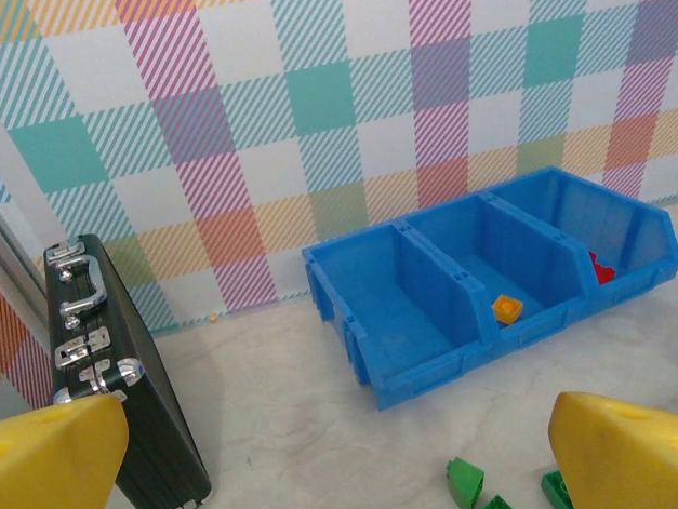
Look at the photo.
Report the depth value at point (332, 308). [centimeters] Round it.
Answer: approx. 58 cm
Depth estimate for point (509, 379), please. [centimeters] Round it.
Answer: approx. 52 cm
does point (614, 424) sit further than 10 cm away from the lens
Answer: no
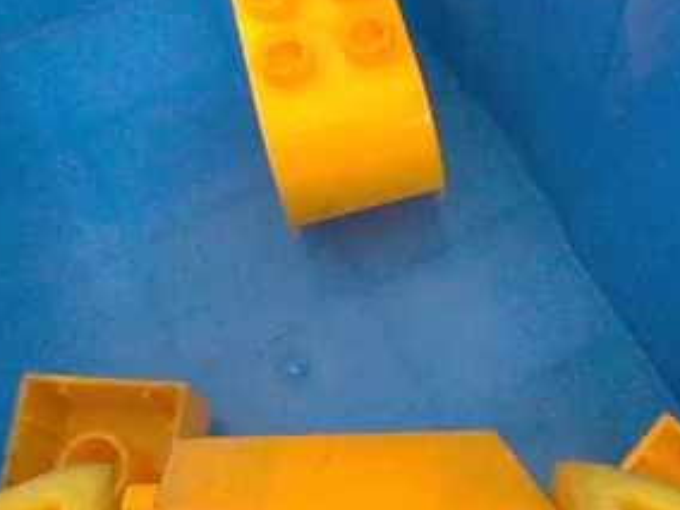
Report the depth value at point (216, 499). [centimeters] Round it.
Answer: approx. 8 cm
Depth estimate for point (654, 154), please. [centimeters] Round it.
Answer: approx. 14 cm
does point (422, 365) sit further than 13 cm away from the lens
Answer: yes
